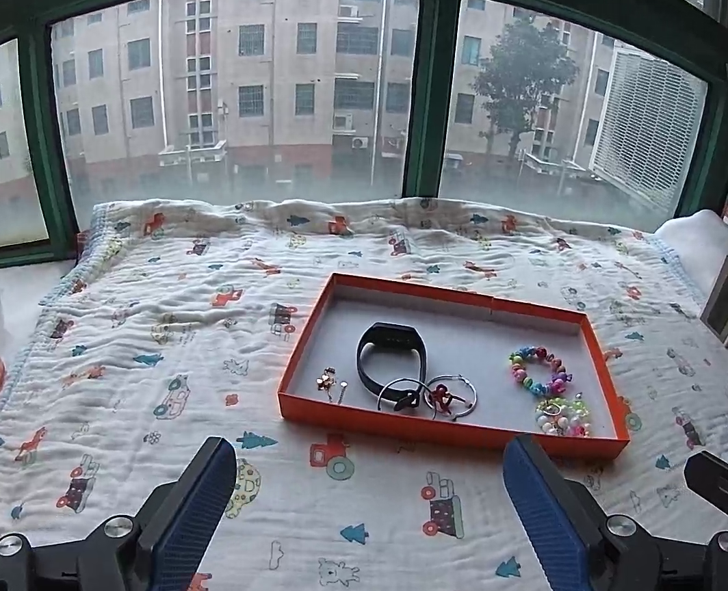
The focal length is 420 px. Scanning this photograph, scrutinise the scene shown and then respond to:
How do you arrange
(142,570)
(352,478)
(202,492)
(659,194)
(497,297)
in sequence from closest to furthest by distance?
(142,570) < (202,492) < (352,478) < (497,297) < (659,194)

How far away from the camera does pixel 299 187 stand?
2.119 feet

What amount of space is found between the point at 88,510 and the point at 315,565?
0.182 m

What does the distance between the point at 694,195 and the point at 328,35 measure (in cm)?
77.7

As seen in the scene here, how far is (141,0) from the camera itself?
1.430 ft

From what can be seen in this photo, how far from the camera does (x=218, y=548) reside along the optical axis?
0.236 metres

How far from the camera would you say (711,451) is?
0.302 metres

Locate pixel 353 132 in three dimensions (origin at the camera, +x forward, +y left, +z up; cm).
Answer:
(60.6, 1.6, 24.8)

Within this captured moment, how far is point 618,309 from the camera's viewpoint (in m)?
0.508

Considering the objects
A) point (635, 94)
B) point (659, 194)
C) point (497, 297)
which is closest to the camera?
point (497, 297)

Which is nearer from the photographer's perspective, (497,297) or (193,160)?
(497,297)

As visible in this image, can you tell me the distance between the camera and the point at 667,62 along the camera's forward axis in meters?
0.548

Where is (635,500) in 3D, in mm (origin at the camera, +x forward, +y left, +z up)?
(269, -230, -168)

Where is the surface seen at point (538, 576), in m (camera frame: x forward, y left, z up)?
(0.223, -0.121, -0.191)

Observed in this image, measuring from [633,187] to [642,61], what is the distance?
25.9 centimetres

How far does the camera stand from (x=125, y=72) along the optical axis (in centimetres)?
49.6

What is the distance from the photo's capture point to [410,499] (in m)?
0.281

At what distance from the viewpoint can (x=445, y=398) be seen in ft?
1.195

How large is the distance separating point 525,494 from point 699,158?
3.029 ft

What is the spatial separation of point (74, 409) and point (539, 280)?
58.6 cm

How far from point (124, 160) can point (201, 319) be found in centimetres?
34.4

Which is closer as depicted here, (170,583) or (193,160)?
(170,583)

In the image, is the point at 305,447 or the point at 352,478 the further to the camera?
the point at 305,447
